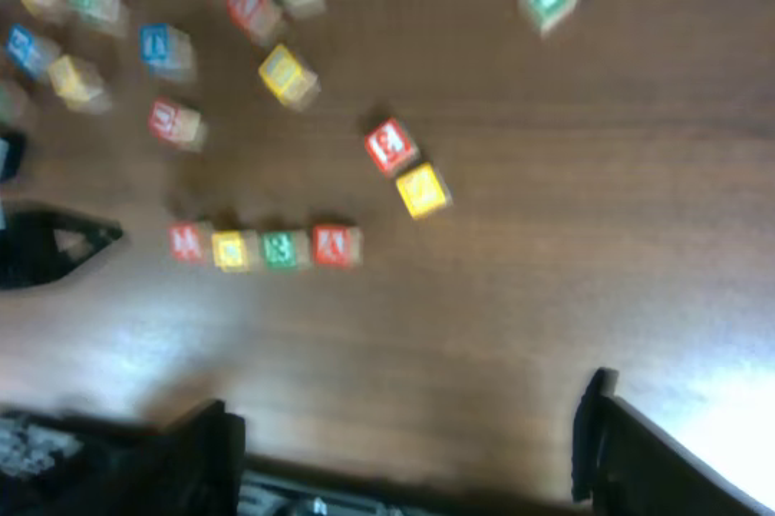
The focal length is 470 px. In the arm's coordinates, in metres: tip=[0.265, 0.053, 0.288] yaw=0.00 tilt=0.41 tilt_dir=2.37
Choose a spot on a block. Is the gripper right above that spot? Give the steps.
Block: at (424, 192)
Going straight down, the gripper lands at: (496, 247)
Offset right in the image ~ -0.055 m
Offset up in the image ~ 0.045 m
Image right, in the arm's axes = (cos(yaw), sin(yaw)) = (cos(0.00), sin(0.00)) = (1.000, 0.000)
Image up, in the arm's axes = (-sin(yaw), cos(yaw)) = (0.000, 1.000)
Move = offset right * image right + offset up * image up = -0.055 * (1.000, 0.000) + 0.045 * (0.000, 1.000) = (-0.055, 0.045) m
New position = tip + move = (0.265, 0.053) + (-0.055, 0.045) = (0.210, 0.098) m
Length of the move = sqrt((-0.055)**2 + 0.045**2) = 0.071 m
Lined up (within 0.02 m)? 0.071 >= 0.02, so no
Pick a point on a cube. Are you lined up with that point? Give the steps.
Cube: at (337, 238)
Going straight down, the gripper lands at: (496, 247)
Offset right in the image ~ -0.127 m
Offset up in the image ~ 0.007 m
Image right, in the arm's axes = (cos(yaw), sin(yaw)) = (cos(0.00), sin(0.00)) = (1.000, 0.000)
Image up, in the arm's axes = (-sin(yaw), cos(yaw)) = (0.000, 1.000)
Move = offset right * image right + offset up * image up = -0.127 * (1.000, 0.000) + 0.007 * (0.000, 1.000) = (-0.127, 0.007) m
New position = tip + move = (0.265, 0.053) + (-0.127, 0.007) = (0.138, 0.060) m
Length of the move = sqrt((-0.127)**2 + 0.007**2) = 0.127 m
Lined up (within 0.02 m)? 0.127 >= 0.02, so no
